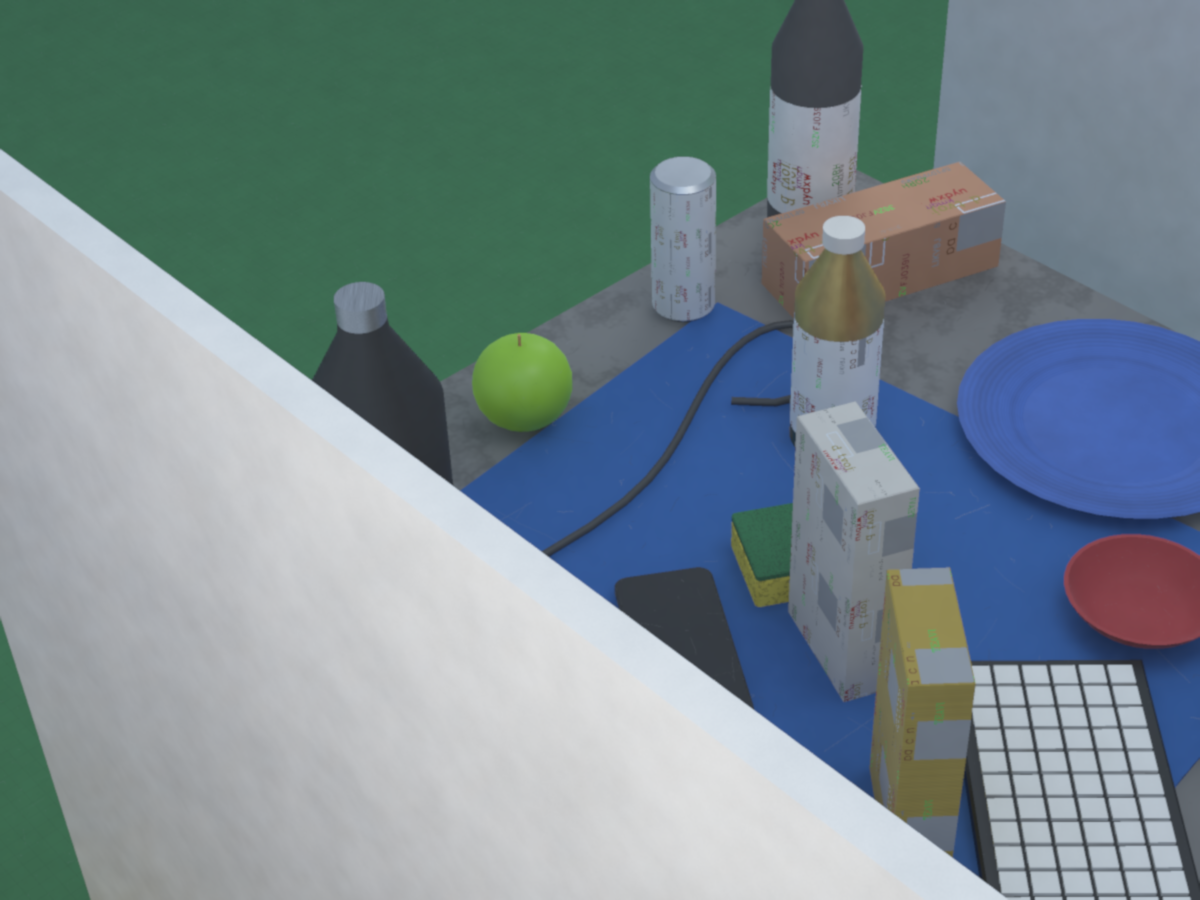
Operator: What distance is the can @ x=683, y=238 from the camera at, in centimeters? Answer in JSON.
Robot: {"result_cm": 161}
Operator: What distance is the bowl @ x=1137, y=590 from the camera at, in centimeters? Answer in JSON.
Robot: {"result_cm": 140}
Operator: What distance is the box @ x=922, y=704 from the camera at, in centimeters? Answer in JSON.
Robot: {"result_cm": 111}
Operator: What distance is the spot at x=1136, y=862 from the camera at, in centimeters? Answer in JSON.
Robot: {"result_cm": 121}
